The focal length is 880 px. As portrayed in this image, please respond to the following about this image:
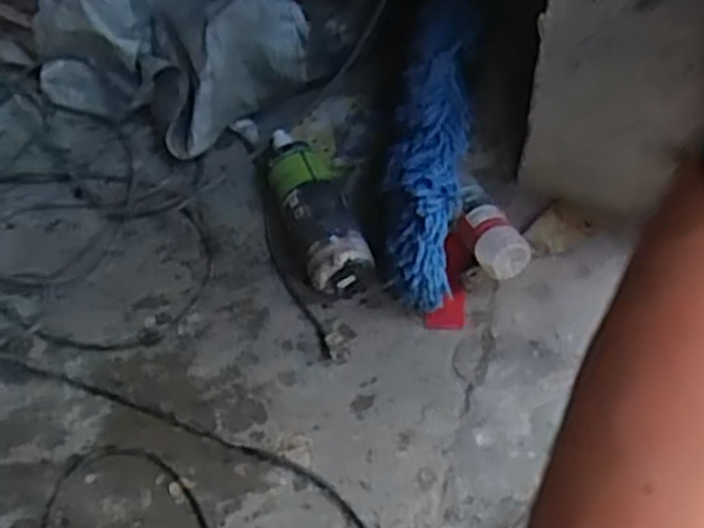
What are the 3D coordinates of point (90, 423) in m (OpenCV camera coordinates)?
(-0.301, 0.184, 1.044)

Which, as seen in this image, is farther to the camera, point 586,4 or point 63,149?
point 63,149

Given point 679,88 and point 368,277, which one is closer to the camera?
point 679,88

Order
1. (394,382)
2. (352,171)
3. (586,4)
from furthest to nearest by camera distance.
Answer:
(352,171) > (394,382) > (586,4)

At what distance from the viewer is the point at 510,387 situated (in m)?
1.042

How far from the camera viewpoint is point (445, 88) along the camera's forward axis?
110.2 centimetres

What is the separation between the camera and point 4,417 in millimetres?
1053

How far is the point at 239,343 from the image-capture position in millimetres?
1100

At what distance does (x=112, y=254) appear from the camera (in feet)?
3.801

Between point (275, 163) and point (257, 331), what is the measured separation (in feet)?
0.732

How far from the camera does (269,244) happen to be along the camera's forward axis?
44.85 inches

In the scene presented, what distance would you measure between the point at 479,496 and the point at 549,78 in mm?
492

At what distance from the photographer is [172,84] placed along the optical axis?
47.26 inches

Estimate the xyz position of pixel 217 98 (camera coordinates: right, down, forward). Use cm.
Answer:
(-18.2, -22.4, 121.0)

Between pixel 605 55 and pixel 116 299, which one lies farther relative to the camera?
pixel 116 299

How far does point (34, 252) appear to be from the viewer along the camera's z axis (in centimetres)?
116.9

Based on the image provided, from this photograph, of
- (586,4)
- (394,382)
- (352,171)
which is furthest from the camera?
(352,171)

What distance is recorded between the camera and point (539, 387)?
104.2 centimetres

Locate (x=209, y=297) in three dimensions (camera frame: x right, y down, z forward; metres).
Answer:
(-0.180, 0.043, 1.135)

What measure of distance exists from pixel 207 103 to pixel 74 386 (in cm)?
41.0

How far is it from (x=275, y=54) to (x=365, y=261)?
1.126 ft

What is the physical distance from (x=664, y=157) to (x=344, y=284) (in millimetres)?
427

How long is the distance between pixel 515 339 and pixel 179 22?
64.3 cm
